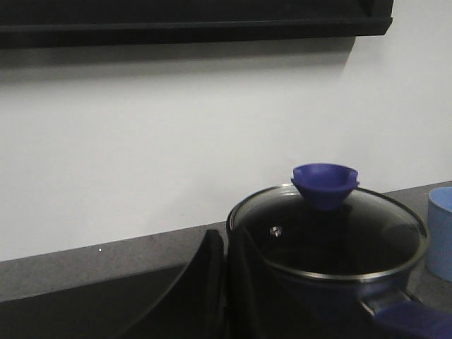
If this photo were mirrored horizontally, which would appear on the right, the blue cone-shaped knob or the long blue handle?
Answer: the blue cone-shaped knob
If the long blue handle drifted to the right in the image, would it gain clearance from the metal-rimmed lid?
Answer: yes
Would turning the camera left swing it toward or away from the blue cone-shaped knob?
Answer: away from
If the gripper were lined up over the metal-rimmed lid but meant to reach the pale blue ribbed cup, which way should it shift in the image, right or left?
Answer: right
If someone denied that the pale blue ribbed cup is farther from the camera than the metal-rimmed lid, would they be wrong or right?
Answer: wrong
